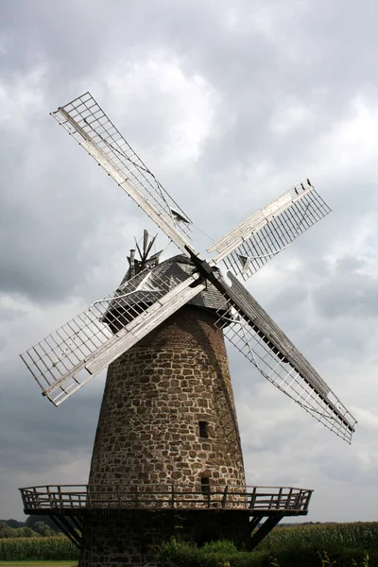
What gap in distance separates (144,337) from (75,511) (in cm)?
489

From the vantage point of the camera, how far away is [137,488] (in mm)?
14609

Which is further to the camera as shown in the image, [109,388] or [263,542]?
[263,542]

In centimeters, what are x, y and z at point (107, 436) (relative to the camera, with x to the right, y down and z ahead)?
(-225, 420, 1580)

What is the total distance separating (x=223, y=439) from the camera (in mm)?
15883

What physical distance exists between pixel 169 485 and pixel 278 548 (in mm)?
3574

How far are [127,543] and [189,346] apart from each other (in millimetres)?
5338

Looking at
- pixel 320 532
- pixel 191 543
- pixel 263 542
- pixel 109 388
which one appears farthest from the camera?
pixel 320 532

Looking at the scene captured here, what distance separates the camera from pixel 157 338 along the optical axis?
16.2m

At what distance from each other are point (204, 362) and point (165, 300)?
2142 mm

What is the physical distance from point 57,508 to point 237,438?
208 inches

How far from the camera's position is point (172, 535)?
1416 centimetres

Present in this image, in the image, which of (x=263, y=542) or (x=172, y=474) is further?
(x=263, y=542)

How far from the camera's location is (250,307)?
1758 centimetres

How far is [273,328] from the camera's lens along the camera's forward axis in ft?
58.0

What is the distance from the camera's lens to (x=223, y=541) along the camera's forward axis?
45.2 feet

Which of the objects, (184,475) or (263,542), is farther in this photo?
(263,542)

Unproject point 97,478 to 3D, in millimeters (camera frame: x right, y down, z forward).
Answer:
(-2480, 5307, 15617)

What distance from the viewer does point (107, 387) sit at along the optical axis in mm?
16828

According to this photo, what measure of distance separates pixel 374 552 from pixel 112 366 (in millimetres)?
9255

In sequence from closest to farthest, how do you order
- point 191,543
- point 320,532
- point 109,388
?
point 191,543, point 109,388, point 320,532

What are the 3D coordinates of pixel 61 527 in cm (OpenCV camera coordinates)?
(-338, 649, 1527)

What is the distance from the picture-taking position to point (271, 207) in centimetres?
1981
